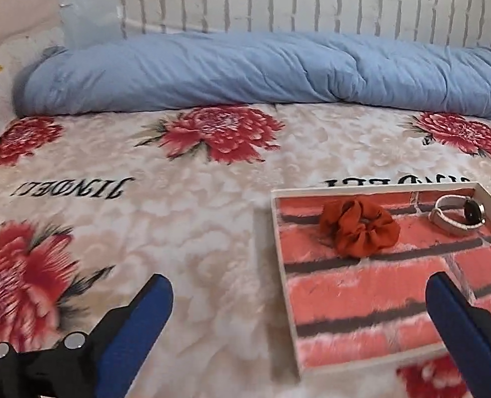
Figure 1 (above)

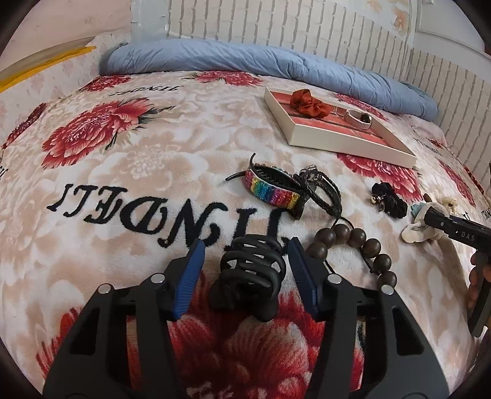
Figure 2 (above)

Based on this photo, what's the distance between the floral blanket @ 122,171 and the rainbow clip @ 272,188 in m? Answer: About 0.170 m, straight-line.
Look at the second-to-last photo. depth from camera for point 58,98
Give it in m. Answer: The camera is 0.731 m from point 58,98.
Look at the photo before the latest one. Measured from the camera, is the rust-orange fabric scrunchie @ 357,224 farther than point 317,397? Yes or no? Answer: yes
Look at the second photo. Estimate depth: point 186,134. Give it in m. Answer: 0.257 m from the camera.
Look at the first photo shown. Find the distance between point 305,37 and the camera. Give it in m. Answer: Point 305,37 sits about 0.820 m away.
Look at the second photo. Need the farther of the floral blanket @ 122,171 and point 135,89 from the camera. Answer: The farther one is point 135,89.
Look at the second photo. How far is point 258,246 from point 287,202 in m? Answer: Straight line: 0.083 m.
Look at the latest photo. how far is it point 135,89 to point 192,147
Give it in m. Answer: Roughly 0.437 m.
